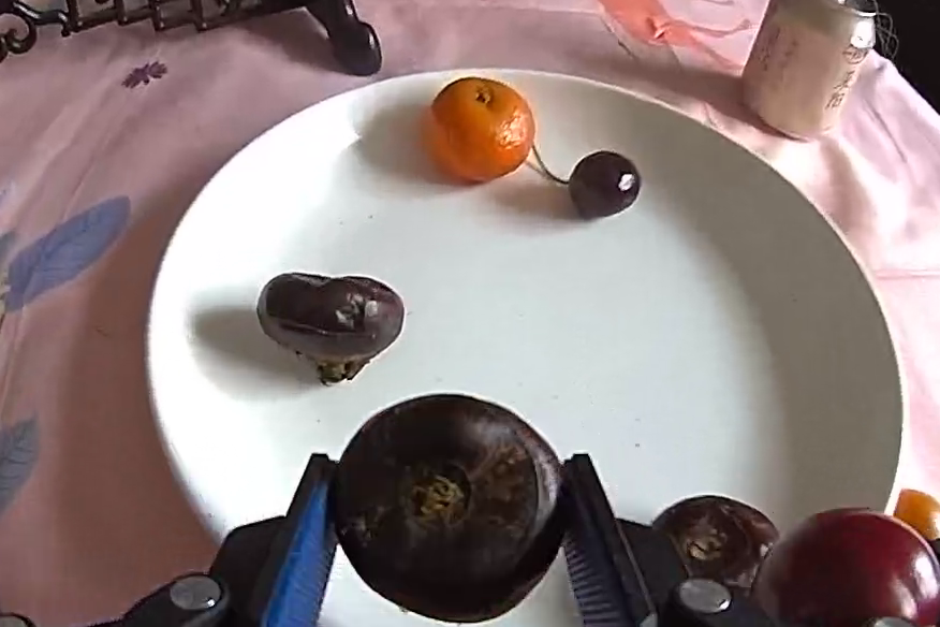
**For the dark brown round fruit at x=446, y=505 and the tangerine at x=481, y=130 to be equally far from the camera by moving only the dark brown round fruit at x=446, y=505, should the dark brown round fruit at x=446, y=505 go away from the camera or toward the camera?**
away from the camera

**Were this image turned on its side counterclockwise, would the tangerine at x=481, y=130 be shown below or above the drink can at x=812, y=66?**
below

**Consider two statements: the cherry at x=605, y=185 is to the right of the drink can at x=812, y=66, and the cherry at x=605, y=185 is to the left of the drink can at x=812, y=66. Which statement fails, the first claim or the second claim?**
the first claim

